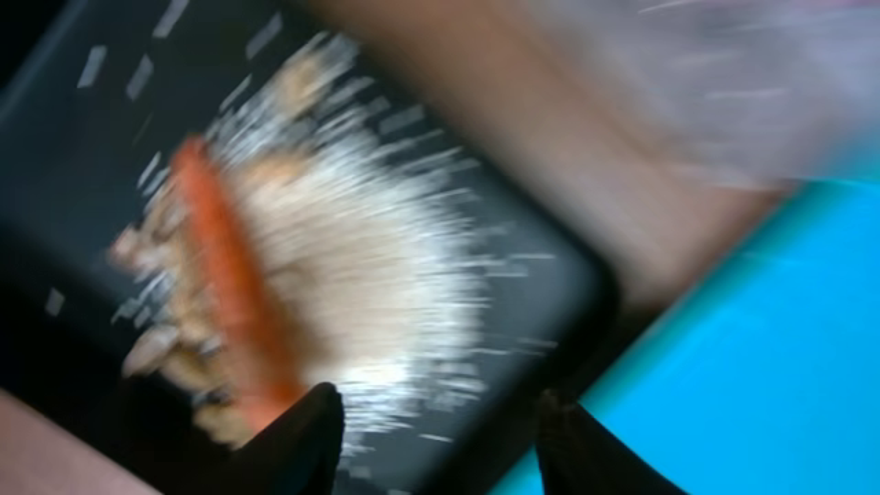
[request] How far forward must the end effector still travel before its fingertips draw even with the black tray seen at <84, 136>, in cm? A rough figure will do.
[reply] About 12cm, forward only.
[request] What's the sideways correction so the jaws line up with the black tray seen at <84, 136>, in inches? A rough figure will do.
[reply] Just about 6in to the left.
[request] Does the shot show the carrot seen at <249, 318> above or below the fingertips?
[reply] The carrot seen at <249, 318> appears above the fingertips in the shot.
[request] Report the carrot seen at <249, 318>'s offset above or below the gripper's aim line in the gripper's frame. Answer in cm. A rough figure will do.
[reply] Move 4cm down.
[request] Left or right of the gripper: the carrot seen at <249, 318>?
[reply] It's left for the carrot seen at <249, 318>.
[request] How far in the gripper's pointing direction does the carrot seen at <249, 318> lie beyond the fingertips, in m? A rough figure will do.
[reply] Around 0.08m to go.
